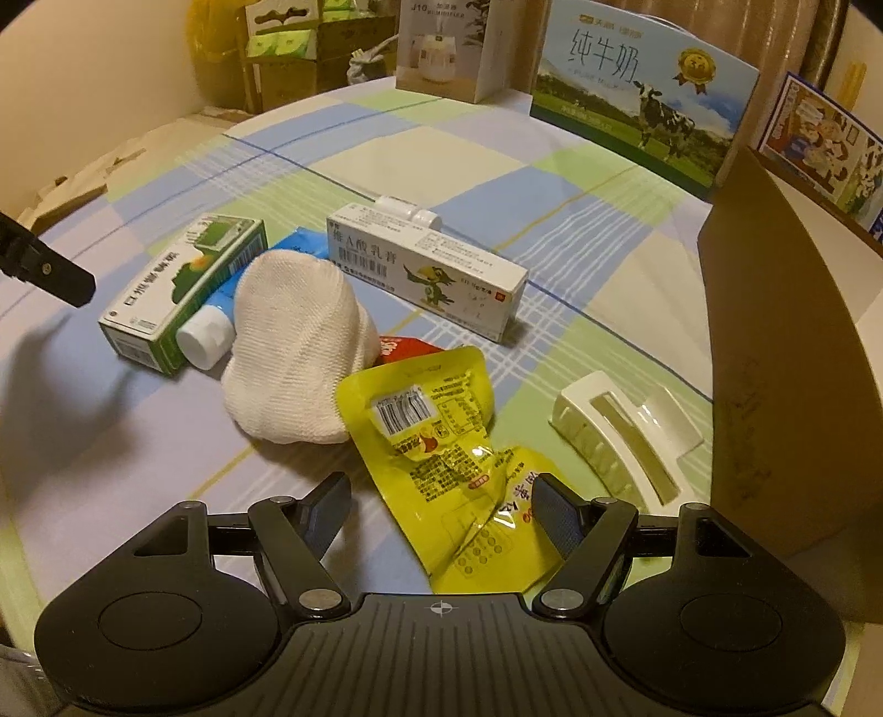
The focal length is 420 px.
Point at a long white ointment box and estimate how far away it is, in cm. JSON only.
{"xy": [425, 271], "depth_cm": 22.1}
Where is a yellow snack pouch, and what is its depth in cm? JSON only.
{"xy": [447, 447], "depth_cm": 15.8}
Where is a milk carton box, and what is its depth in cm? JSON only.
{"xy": [646, 94], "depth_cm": 36.0}
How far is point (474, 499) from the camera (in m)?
0.151
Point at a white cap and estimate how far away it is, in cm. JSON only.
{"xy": [205, 337], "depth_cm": 18.2}
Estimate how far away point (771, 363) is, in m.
0.161
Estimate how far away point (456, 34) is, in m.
0.408
